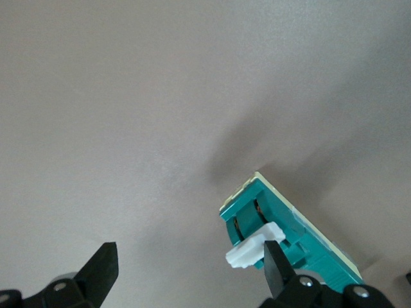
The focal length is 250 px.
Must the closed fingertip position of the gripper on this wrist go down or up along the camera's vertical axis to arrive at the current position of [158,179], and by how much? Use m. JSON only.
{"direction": "up", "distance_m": 0.037}

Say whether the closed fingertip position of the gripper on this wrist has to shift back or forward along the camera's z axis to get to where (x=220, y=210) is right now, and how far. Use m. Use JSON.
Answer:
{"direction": "forward", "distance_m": 0.054}

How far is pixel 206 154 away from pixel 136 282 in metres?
0.166

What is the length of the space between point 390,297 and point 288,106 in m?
0.185

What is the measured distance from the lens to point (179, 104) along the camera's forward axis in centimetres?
21.6

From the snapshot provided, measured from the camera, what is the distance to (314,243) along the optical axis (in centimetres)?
18.5

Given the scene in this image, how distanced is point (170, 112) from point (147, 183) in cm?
7.2

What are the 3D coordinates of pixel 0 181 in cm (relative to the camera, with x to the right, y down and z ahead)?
(-23.4, 3.1, 27.9)

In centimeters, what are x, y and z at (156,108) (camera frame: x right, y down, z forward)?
(-4.5, -4.1, 22.1)

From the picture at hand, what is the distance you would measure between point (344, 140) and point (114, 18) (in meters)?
0.216

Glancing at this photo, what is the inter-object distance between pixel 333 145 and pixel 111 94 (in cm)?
19.6

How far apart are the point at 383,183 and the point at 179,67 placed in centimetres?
18.9

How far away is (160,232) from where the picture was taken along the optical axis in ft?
0.813

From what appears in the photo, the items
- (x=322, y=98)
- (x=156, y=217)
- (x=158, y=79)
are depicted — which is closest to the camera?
(x=322, y=98)

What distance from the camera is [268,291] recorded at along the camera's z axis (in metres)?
0.236

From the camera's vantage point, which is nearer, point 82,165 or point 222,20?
point 222,20

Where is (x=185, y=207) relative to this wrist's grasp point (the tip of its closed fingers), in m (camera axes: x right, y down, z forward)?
(-0.010, -0.010, 0.072)

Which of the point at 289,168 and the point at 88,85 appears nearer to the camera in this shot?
the point at 289,168

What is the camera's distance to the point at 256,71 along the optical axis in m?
0.196

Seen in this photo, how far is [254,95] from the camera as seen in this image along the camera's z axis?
200 millimetres

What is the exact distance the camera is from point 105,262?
13.1cm

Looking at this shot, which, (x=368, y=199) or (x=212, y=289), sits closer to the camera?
(x=368, y=199)

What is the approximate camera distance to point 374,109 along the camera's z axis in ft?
0.602

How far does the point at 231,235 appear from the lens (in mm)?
188

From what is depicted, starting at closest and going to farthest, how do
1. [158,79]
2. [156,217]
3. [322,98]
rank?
[322,98], [158,79], [156,217]

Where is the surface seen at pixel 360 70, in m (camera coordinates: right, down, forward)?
(0.112, -0.062, 0.180)

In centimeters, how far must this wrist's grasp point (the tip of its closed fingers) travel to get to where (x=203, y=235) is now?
7.6
